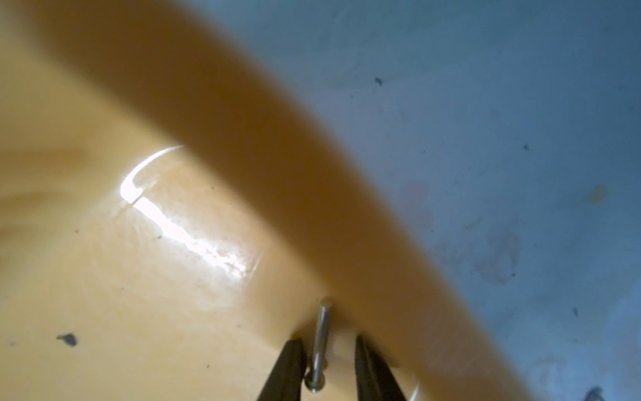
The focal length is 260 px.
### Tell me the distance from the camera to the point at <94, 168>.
The point at <94, 168> sits 0.072 m from the camera.

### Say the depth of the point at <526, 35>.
The range from the camera to the point at <526, 35> is 0.068 m.

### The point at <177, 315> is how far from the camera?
The distance from the camera to the point at <177, 315> is 0.085 m.

